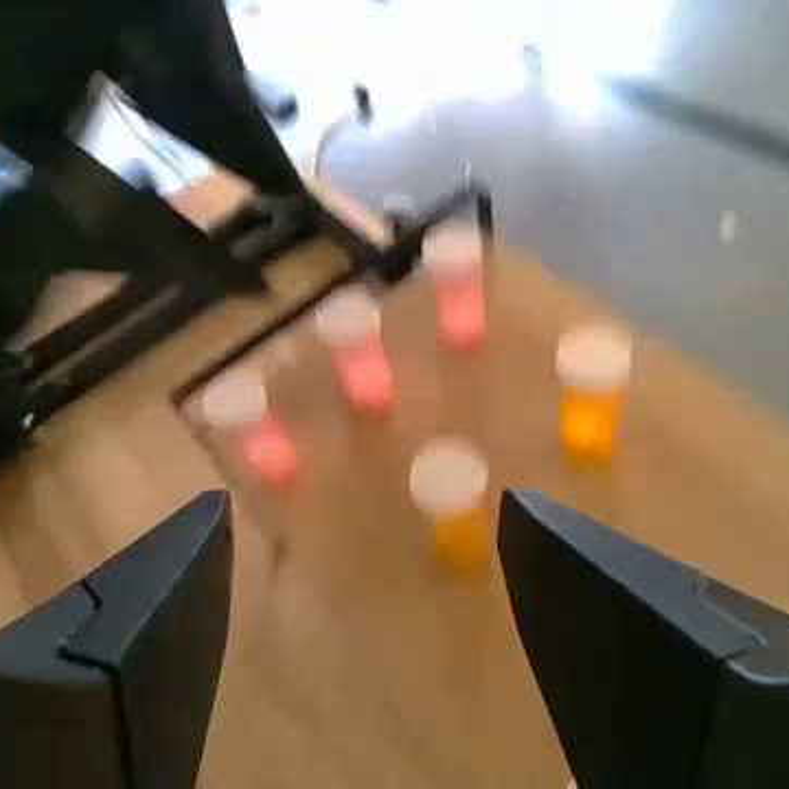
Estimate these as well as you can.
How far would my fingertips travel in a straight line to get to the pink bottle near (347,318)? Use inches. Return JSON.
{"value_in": 8.4}
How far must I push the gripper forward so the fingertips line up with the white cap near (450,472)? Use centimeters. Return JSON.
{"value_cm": 13.3}
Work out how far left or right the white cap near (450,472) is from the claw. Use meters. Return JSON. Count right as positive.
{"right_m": 0.039}
